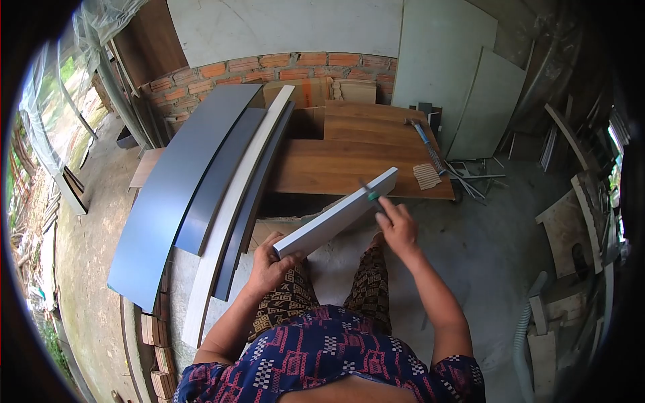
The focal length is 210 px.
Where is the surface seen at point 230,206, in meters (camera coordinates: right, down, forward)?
(-0.242, 0.038, 0.494)

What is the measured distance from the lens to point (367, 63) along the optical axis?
1025 mm

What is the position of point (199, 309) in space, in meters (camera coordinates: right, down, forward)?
(-0.285, 0.270, 0.353)

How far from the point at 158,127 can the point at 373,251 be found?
1.598 metres

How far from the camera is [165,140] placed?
1.122 m

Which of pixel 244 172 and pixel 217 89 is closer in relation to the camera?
pixel 244 172

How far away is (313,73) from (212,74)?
1.944ft

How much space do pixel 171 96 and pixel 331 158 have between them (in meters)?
1.169

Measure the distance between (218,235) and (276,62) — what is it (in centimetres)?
95.2

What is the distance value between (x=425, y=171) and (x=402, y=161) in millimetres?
90

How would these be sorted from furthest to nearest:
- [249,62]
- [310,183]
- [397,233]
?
[249,62] → [310,183] → [397,233]

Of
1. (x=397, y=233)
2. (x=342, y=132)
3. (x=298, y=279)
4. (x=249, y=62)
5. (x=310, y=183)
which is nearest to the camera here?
(x=397, y=233)

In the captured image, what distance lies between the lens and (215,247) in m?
0.440

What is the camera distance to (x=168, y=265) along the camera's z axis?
37.38 inches

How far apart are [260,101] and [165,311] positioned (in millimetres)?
1363

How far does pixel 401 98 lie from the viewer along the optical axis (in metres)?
1.037

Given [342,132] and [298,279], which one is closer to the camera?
[298,279]

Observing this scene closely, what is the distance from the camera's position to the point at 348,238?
1.135 m

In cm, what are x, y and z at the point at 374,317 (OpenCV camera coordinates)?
(14.2, 35.2, 49.0)

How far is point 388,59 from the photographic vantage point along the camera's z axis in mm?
1013

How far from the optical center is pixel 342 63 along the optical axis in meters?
1.030

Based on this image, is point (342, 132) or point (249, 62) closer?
point (342, 132)

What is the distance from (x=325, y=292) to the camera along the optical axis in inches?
38.12
